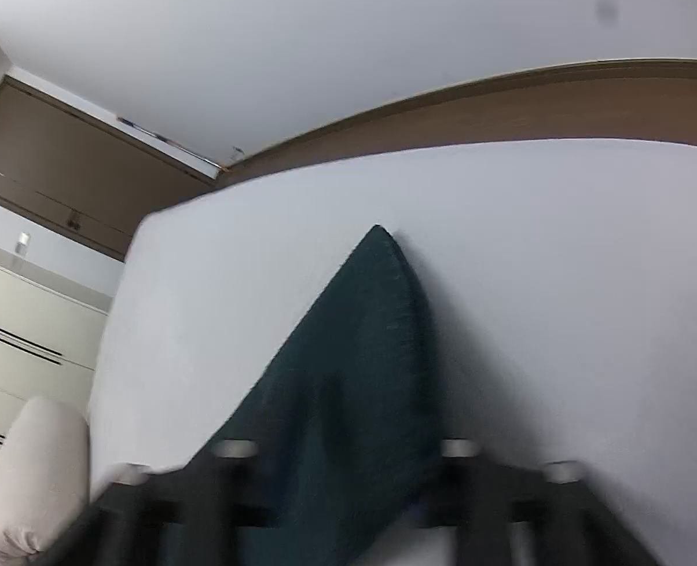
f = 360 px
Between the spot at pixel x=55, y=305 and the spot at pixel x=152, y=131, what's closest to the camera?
Going with the spot at pixel x=55, y=305.
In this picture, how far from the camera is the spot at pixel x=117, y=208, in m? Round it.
About 2.2 metres.
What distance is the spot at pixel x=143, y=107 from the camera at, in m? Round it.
The camera is 1.8 metres from the spot at pixel x=143, y=107.
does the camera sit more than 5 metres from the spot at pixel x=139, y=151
No.
